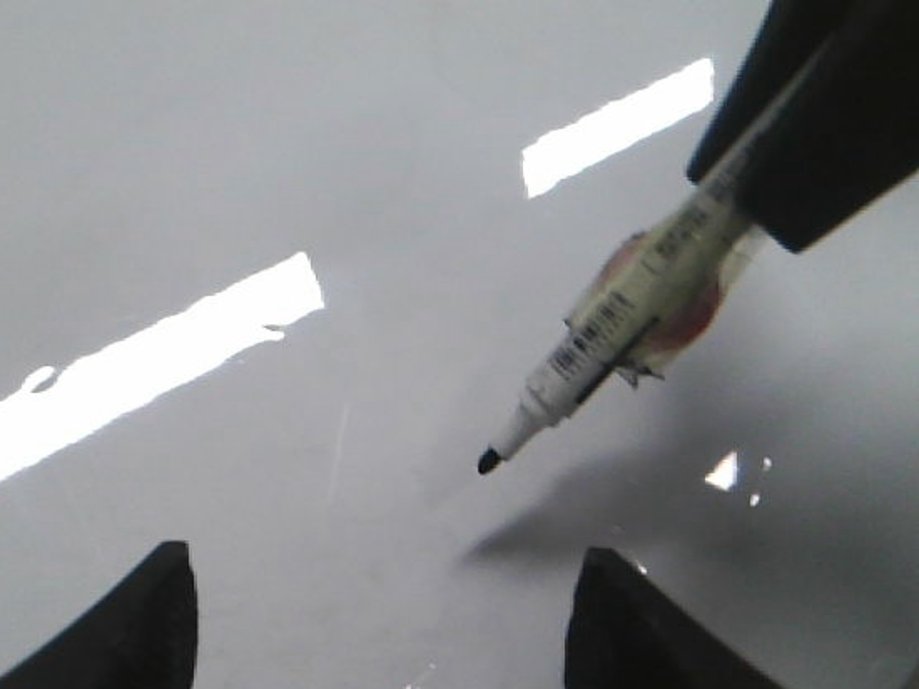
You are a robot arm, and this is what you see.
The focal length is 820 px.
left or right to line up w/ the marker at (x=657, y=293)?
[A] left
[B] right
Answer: B
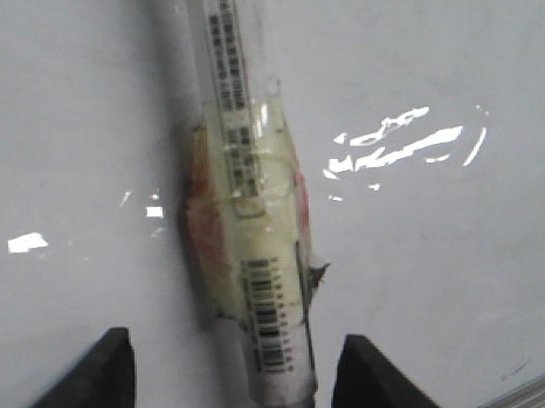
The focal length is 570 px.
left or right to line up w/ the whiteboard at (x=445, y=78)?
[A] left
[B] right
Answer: B
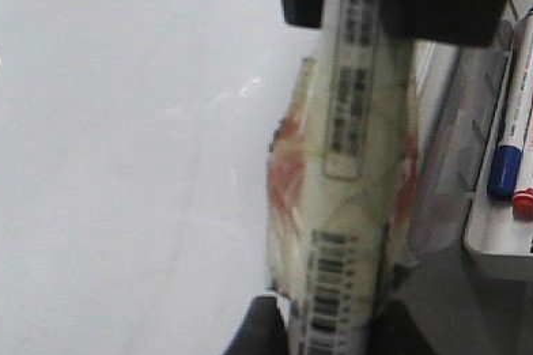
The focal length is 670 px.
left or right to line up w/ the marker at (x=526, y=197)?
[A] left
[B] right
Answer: B
